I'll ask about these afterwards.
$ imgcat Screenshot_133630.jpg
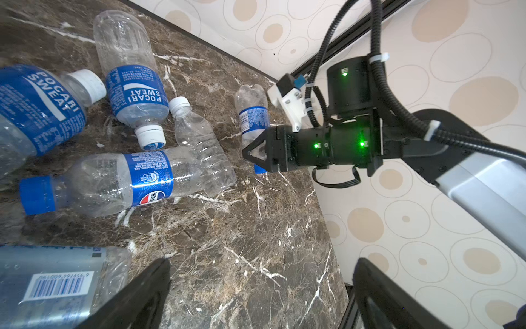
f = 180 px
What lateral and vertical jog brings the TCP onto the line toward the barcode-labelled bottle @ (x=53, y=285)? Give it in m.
left by 0.147, down by 0.043
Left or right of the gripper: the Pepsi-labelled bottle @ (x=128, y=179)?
left
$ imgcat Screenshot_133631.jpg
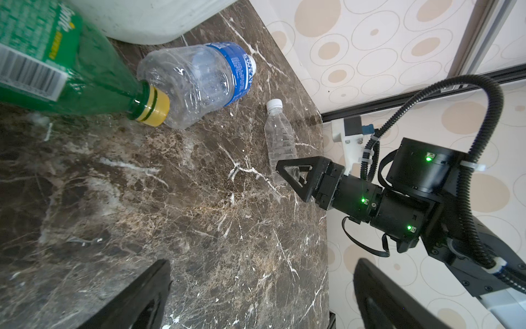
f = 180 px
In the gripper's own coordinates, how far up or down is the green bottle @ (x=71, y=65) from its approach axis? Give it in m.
up by 0.088
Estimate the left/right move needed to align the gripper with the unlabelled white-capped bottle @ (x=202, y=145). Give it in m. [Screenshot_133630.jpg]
left by 0.086
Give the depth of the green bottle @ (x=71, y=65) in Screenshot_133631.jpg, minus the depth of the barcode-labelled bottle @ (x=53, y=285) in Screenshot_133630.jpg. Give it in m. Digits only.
-0.034
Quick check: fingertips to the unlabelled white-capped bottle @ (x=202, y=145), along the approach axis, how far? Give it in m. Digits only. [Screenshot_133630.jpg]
0.200
